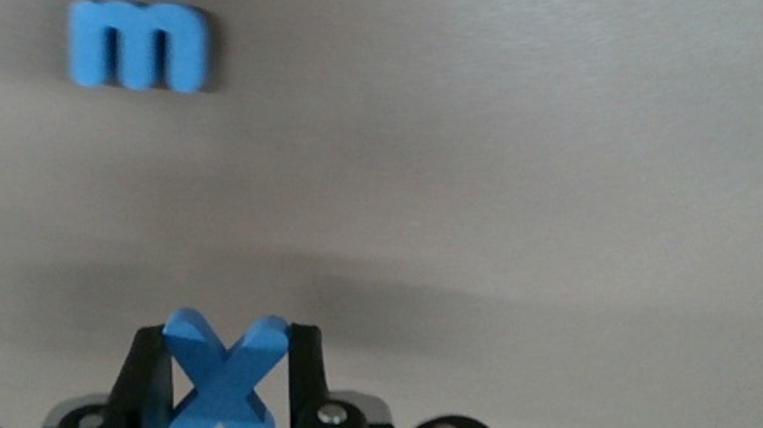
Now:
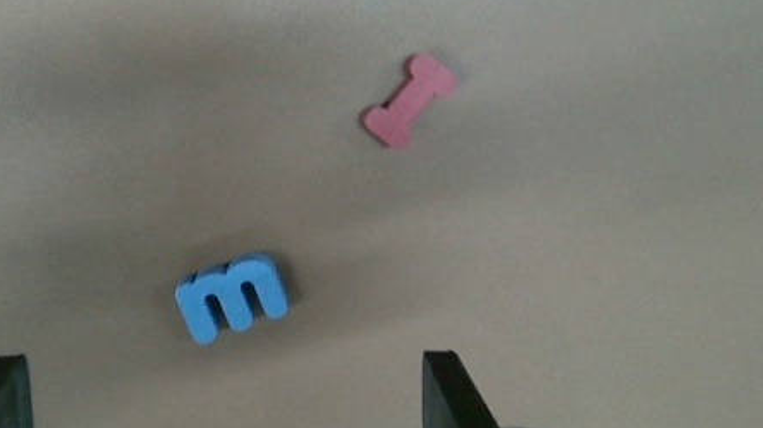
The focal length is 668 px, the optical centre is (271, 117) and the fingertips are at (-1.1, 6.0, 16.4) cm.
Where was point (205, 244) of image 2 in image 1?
out of view
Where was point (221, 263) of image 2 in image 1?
[139, 1]
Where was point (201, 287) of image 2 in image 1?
[105, 14]
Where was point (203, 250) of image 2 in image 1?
out of view
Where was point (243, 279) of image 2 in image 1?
[158, 24]
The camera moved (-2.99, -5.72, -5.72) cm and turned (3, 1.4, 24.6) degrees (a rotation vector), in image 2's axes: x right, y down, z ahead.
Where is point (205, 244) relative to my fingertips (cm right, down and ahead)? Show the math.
Match in image 1: out of view, so can't triangulate
Depth ≈ 24.1 cm
Right of the camera = (x - centre x) * depth / focal length = (205 - 271) * 24.1 / 668 = -2.4 cm
Down from the camera = (y - centre y) * depth / focal length = (244 - 117) * 24.1 / 668 = 4.6 cm
From the fingertips = (right, down, depth) - fingertips = (-2.4, 4.6, 24.1) - (-1.1, 6.0, 16.4) = (-1.3, -1.4, 7.7) cm
Is that point where the fingertips would close? no
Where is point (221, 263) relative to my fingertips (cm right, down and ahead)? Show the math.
Match in image 1: (139, 1)
Lens distortion: small
Without the rotation = (139, 1) rotated by (-3, -1.4, -24.6) degrees = (94, 104)
Shift in y = 104 - 263 = -159 px
Pixels from centre = 104 - 117 = -13 px
Depth = (focal length * move down - pixels from centre * move ahead) / shift = (668 * (-5.72) - (-13) * (-5.72)) / (-159) = (-3820.96 - 74.36) / (-159) = -3895.32 / (-159) = 24.5 cm
Right of the camera = (x - centre x) * depth / focal length = (221 - 271) * 24.5 / 668 = -1.8 cm
Down from the camera = (y - centre y) * depth / focal length = (263 - 117) * 24.5 / 668 = 5.4 cm
From the fingertips = (right, down, depth) - fingertips = (-1.8, 5.4, 24.5) - (-1.1, 6.0, 16.4) = (-0.7, -0.6, 8.1) cm
Is that point where the fingertips would close? no
